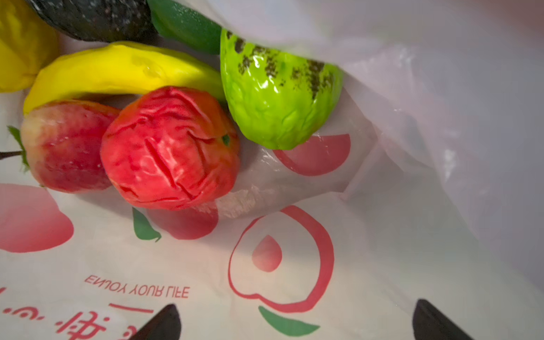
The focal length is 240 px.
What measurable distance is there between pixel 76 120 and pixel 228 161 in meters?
0.10

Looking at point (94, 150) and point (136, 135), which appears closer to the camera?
point (136, 135)

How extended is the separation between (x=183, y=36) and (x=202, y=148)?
0.06 metres

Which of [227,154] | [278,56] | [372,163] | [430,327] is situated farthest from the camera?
[372,163]

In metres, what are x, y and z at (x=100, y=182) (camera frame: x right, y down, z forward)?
(-0.114, 0.008, 0.166)

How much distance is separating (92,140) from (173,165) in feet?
0.22

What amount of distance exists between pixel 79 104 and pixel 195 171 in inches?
3.66

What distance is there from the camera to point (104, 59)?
15.3 cm

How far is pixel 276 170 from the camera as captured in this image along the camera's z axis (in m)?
0.18

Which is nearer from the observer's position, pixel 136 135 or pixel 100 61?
pixel 136 135

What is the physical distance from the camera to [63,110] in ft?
0.51

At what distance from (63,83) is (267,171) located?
14.0 cm

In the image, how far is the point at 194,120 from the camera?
131 millimetres

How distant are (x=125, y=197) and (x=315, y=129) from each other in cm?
11.1

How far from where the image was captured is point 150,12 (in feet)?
0.49

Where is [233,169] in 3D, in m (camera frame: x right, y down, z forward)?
(-0.024, 0.000, 0.153)

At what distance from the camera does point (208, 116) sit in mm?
137

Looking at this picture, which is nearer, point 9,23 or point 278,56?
point 278,56

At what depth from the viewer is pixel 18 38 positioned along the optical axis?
0.15m

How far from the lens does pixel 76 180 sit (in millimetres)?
161

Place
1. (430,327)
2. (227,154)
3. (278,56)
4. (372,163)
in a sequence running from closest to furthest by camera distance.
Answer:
(430,327) → (278,56) → (227,154) → (372,163)

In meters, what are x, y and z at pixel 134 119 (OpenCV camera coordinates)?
(-0.072, -0.024, 0.130)

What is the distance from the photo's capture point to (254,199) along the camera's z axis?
181 millimetres
